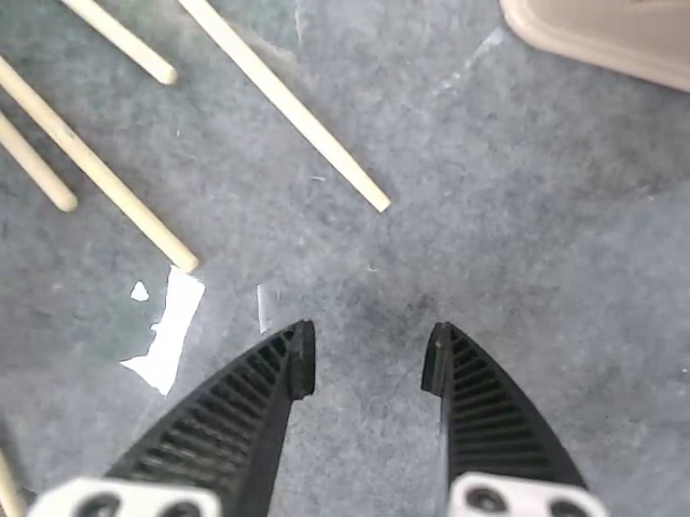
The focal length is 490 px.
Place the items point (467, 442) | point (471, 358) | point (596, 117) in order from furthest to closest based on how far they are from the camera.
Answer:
point (596, 117) > point (471, 358) > point (467, 442)

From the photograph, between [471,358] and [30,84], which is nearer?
[471,358]

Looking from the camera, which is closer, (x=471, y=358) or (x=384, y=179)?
(x=471, y=358)

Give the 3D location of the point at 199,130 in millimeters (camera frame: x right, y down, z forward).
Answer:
(-41, -36, 146)

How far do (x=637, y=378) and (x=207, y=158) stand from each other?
0.475 feet

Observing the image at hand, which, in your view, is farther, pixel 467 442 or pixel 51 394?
pixel 51 394

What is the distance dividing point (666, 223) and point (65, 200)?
0.580 ft

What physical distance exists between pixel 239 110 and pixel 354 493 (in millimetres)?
126

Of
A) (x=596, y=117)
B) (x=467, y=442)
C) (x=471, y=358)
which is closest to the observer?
(x=467, y=442)

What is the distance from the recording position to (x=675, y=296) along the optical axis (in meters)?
0.143

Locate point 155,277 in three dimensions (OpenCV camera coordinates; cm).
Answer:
(-5.7, 0.8, 15.3)

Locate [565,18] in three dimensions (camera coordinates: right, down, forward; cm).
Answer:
(5.7, -5.9, 12.4)

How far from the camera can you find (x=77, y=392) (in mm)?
161

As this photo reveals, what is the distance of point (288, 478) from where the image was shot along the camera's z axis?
6.31 inches

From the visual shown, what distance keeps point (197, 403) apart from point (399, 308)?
0.072 metres

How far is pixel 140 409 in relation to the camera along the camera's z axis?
0.525 feet

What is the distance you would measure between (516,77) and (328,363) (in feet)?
0.330

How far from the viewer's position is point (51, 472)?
0.166 meters

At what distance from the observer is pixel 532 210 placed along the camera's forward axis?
0.468ft

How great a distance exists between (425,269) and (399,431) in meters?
0.052

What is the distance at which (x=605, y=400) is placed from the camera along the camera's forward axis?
0.489 feet

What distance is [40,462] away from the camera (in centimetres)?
16.5

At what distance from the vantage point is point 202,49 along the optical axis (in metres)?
0.143
